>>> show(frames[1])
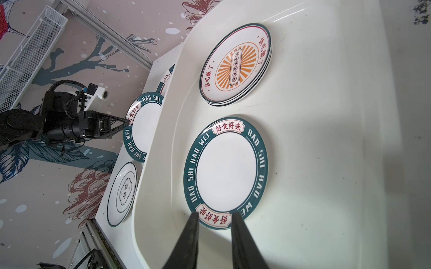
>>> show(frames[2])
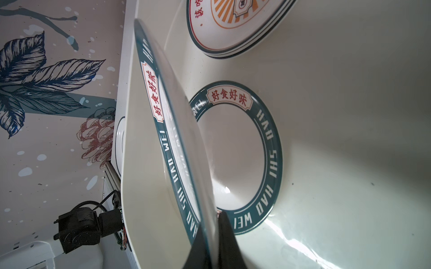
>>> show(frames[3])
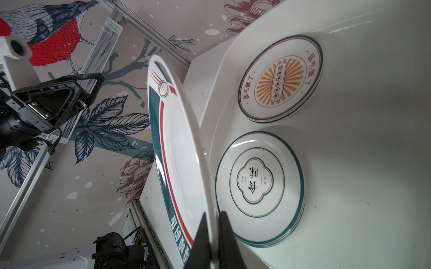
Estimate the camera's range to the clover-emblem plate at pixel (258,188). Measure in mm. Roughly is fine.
280

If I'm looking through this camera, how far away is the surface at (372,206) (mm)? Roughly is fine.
177

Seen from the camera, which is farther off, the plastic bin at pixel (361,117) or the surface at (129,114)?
surface at (129,114)

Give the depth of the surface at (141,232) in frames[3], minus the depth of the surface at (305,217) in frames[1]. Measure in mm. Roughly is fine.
373

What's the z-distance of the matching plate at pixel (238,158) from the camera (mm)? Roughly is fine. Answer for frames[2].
185

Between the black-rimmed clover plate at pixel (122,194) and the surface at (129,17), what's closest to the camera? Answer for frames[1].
black-rimmed clover plate at pixel (122,194)

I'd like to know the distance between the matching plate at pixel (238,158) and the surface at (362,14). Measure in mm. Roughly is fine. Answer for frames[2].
158

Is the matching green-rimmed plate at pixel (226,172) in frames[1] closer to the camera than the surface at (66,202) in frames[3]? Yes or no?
yes

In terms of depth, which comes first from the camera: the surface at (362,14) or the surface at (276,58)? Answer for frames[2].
surface at (362,14)

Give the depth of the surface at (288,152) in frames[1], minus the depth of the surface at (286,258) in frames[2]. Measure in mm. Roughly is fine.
68

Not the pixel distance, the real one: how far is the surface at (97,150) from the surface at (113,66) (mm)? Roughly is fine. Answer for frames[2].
347

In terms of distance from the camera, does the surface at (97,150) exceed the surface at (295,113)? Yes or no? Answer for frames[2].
yes

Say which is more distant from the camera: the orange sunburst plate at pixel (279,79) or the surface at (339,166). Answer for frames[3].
orange sunburst plate at pixel (279,79)

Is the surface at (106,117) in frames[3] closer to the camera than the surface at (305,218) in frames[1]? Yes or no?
no

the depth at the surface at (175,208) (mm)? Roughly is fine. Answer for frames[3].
187

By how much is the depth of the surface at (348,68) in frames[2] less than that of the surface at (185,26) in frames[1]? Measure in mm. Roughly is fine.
453

